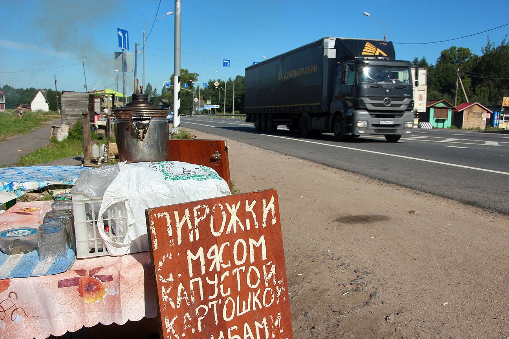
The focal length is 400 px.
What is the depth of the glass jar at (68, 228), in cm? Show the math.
Edges: (70, 209), (70, 248)
True size: about 23.3 cm
Size in pixels = 248 - 209 = 39 px
Distance from the camera = focal length * true size / size in pixels = 400 * 23.3 / 39 = 239.0 cm
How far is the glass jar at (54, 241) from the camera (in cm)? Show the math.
Edges: (52, 221), (52, 259)
True size: about 20.7 cm
Size in pixels = 259 - 221 = 38 px
Distance from the camera = focal length * true size / size in pixels = 400 * 20.7 / 38 = 217.9 cm
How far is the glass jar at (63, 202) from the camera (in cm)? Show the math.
Edges: (51, 204), (72, 204)
True size: about 14.3 cm
Size in pixels = 72 - 51 = 21 px
Distance from the camera = focal length * true size / size in pixels = 400 * 14.3 / 21 = 272.4 cm
